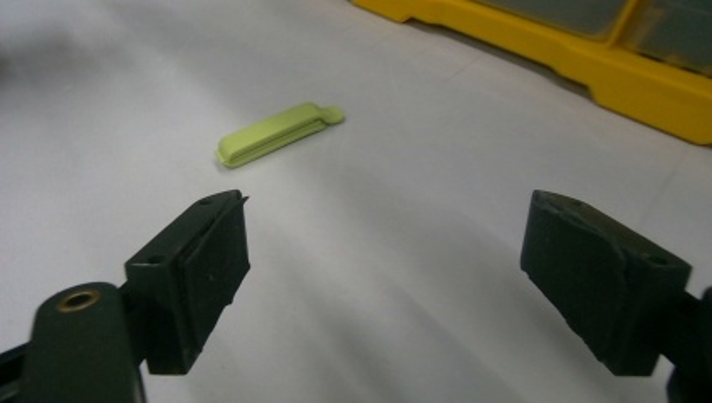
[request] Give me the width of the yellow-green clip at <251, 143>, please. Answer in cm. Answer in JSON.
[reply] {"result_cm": 1.7}
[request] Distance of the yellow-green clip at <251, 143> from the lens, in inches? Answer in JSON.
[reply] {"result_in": 6.8}
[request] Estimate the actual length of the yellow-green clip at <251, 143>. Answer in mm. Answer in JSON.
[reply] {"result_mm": 64}
